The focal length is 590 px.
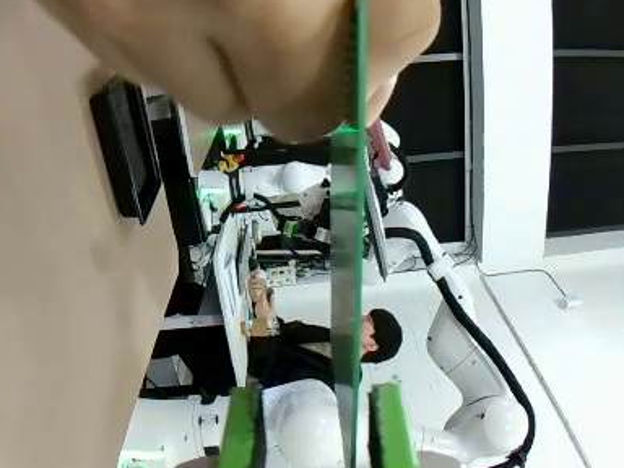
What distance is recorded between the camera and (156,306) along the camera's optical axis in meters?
0.843

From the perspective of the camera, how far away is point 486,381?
3.245ft

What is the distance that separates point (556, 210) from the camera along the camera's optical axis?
5089 mm

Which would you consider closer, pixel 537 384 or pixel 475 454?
pixel 475 454

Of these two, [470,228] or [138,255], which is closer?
[138,255]

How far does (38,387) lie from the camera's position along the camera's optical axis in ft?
1.474

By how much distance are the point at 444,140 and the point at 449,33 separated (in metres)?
0.924

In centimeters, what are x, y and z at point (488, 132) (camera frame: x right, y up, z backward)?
(143.5, 83.7, -462.5)

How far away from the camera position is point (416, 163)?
498.8cm

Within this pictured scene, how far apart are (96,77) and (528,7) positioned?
434.2 cm

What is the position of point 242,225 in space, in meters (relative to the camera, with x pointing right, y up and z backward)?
(-0.309, 0.041, -2.621)

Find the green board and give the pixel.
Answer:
(350, 265)

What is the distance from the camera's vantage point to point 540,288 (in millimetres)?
4743

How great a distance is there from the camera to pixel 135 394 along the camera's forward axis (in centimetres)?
69.9

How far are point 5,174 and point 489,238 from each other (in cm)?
493.0

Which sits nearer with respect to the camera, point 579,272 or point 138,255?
point 138,255

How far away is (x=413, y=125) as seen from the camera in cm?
485.1

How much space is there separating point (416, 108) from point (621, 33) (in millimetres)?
1950
